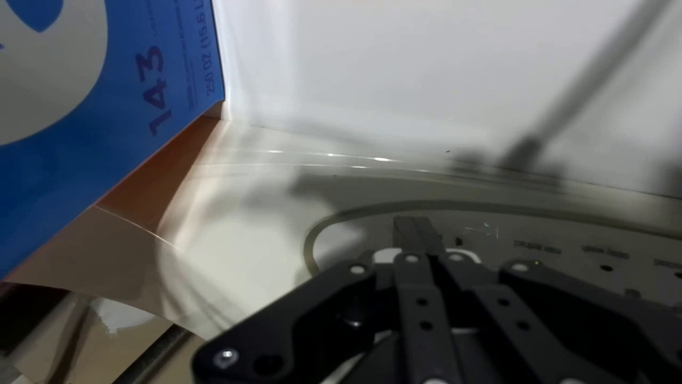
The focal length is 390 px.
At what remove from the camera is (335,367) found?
0.112 meters

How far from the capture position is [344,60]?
22.2 cm

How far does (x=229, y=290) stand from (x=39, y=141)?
0.386 ft

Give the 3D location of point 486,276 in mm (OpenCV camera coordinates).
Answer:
(43, 25, 118)

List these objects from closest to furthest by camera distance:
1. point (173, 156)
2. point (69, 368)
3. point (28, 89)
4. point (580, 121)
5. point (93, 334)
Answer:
1. point (28, 89)
2. point (580, 121)
3. point (173, 156)
4. point (69, 368)
5. point (93, 334)

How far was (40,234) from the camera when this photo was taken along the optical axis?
138mm

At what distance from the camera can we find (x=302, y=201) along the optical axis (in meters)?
0.229

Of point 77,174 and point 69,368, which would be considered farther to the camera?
point 69,368

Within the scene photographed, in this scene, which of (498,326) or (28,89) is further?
(28,89)

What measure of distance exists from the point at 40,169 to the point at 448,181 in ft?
0.644

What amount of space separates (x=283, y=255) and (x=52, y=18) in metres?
0.140

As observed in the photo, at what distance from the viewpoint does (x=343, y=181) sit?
0.777ft

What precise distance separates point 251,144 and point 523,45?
6.47 inches

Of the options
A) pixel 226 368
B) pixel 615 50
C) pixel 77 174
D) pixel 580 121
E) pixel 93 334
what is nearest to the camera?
pixel 226 368

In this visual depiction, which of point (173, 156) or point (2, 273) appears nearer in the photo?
point (2, 273)

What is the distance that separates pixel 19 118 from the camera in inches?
4.77

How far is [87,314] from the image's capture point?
23.97 inches

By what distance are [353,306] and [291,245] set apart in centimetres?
10.3

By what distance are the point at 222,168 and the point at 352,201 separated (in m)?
0.083

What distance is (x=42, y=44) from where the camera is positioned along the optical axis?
0.123 m

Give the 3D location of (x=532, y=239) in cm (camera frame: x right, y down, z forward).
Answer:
(10.4, 2.5, 21.6)

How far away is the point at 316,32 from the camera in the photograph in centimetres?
21.6

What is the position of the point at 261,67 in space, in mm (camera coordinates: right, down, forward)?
(-49, -76, 236)
